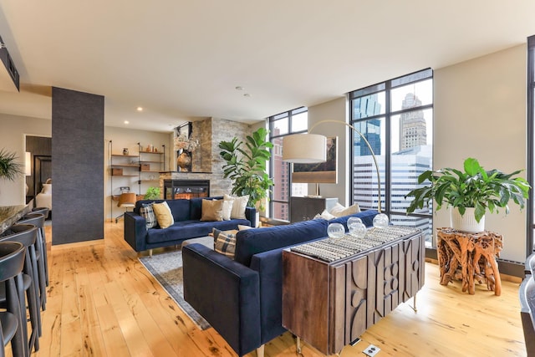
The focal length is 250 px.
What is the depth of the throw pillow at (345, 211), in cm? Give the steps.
Edge pixels: (330, 212), (360, 208)
Physical span ≈ 36.3 cm
Span in the image = √((360 - 330)² + (212 - 208)²) = 30 px
Distance = focal length · physical span / span in the image = 250 · 36.3 / 30 = 302.5 cm
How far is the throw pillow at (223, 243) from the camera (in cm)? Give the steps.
Edge pixels: (230, 230), (230, 257)
Physical span ≈ 21.3 cm
Span in the image = 257 - 230 = 27 px
Distance = focal length · physical span / span in the image = 250 · 21.3 / 27 = 197.2 cm
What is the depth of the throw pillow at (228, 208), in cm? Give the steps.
Edge pixels: (228, 200), (225, 220)
Physical span ≈ 38.7 cm
Span in the image = √((228 - 225)² + (220 - 200)²) = 20 px
Distance = focal length · physical span / span in the image = 250 · 38.7 / 20 = 483.8 cm
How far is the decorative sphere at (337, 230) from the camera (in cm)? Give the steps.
Edge pixels: (327, 230), (345, 230)
Physical span ≈ 14.4 cm
Span in the image = 345 - 327 = 18 px
Distance = focal length · physical span / span in the image = 250 · 14.4 / 18 = 200.0 cm
